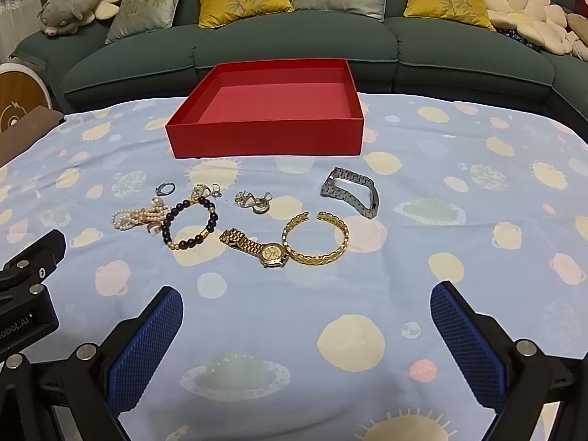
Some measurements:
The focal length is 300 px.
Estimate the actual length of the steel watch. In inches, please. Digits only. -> 2.5
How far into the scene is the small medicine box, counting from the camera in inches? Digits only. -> can't see any small medicine box
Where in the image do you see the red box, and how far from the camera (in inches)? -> (x=269, y=133), 13.5 in
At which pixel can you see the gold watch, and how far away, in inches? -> (x=257, y=248), 10.3 in
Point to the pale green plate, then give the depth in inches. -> no pale green plate in view
